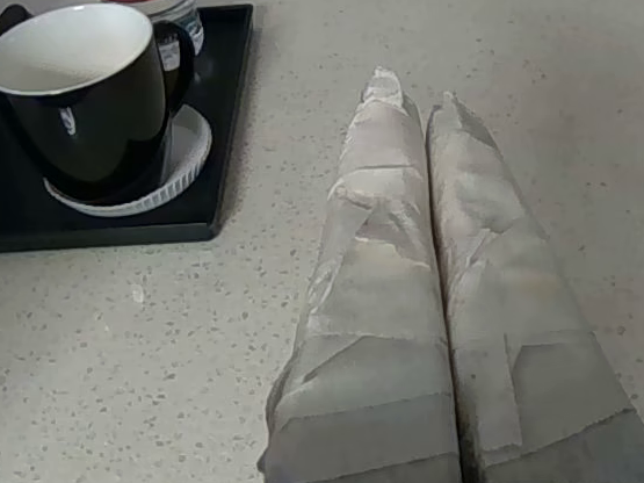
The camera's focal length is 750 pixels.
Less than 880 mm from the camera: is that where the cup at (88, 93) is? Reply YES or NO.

YES

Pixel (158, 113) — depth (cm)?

42.2 cm from the camera.

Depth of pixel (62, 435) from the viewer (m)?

Roughly 0.361 m from the viewpoint.

